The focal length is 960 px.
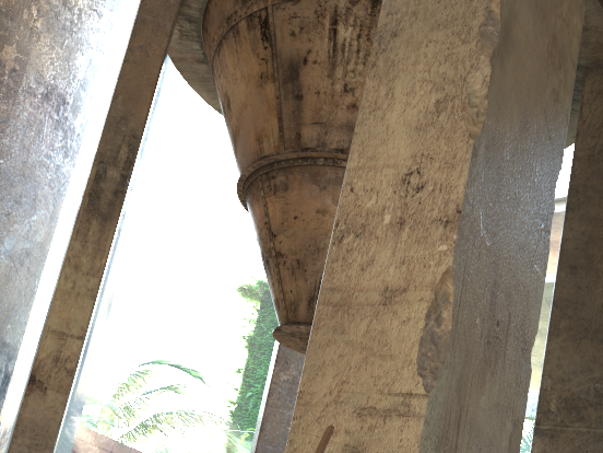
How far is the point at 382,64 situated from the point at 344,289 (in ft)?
3.86

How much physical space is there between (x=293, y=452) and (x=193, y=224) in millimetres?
21649

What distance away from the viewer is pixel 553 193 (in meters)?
5.16

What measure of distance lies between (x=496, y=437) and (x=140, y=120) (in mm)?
4732

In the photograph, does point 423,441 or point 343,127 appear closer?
point 423,441

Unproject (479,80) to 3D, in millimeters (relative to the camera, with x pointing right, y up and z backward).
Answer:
(791, 640, -4459)

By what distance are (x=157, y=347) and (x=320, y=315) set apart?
2018 centimetres

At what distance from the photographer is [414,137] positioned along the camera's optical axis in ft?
14.7

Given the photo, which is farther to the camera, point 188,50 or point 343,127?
point 188,50

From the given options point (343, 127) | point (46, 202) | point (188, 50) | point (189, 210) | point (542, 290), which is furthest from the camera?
point (189, 210)

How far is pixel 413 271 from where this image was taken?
4.14m

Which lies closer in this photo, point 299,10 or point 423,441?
point 423,441

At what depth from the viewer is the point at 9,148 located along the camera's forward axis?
33.8ft

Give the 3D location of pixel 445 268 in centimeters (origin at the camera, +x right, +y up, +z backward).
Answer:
(60, -18, -406)

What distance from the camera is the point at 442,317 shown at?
4037 millimetres

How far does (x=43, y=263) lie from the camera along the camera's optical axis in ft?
35.9

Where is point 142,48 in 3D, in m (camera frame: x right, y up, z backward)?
(-1.36, 1.49, -8.39)

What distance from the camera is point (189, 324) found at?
24.1 meters

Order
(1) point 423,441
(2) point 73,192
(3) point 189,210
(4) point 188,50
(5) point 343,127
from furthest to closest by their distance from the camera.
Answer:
(3) point 189,210 > (2) point 73,192 > (4) point 188,50 > (5) point 343,127 > (1) point 423,441

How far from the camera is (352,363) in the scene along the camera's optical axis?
13.4 ft

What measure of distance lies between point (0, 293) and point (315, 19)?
15.4 ft

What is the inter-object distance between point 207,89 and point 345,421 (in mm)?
6512

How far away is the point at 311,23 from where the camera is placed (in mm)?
7717
